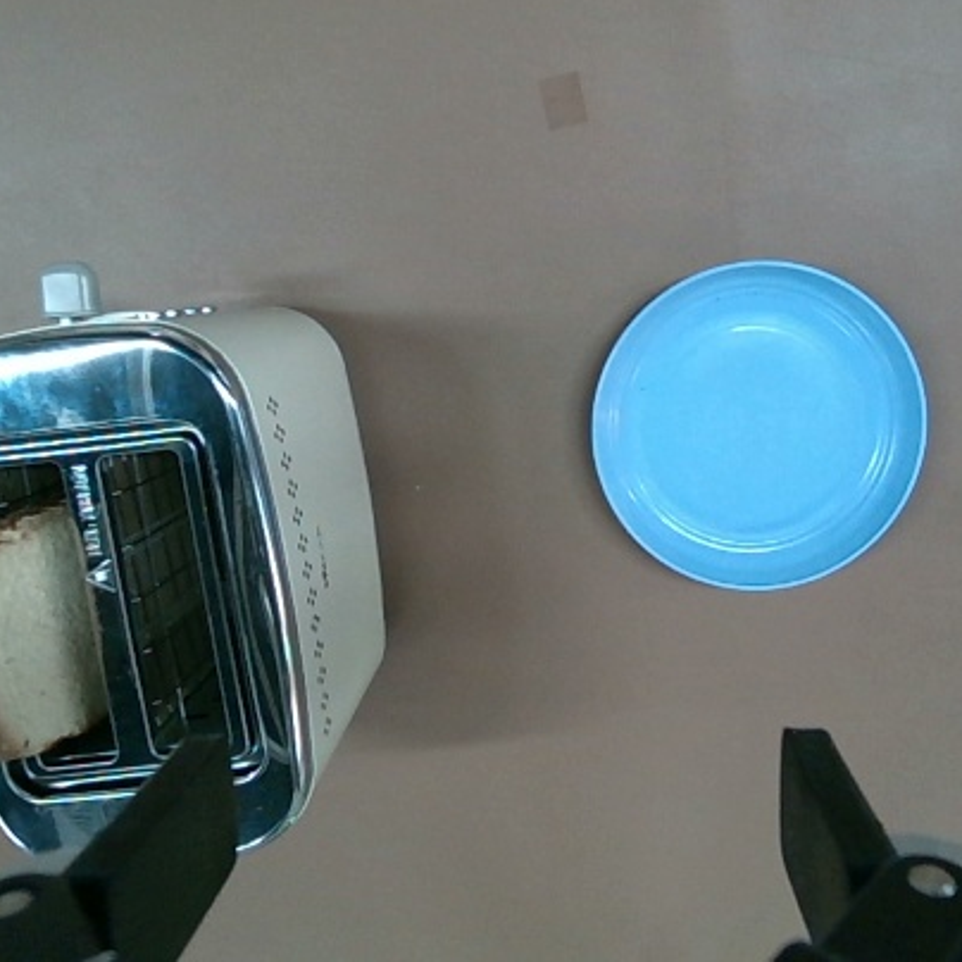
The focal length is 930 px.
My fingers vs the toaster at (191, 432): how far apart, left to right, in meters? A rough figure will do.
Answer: I'd say 0.15 meters left.
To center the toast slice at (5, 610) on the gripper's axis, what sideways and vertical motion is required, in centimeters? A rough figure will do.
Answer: You'd move 22 centimeters left and 4 centimeters down.
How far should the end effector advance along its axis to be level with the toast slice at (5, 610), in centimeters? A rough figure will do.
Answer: Something like 21 centimeters.
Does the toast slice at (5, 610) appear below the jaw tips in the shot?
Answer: No.
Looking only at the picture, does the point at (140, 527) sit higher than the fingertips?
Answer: Yes.
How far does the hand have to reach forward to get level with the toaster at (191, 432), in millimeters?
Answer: 227 millimeters or so.
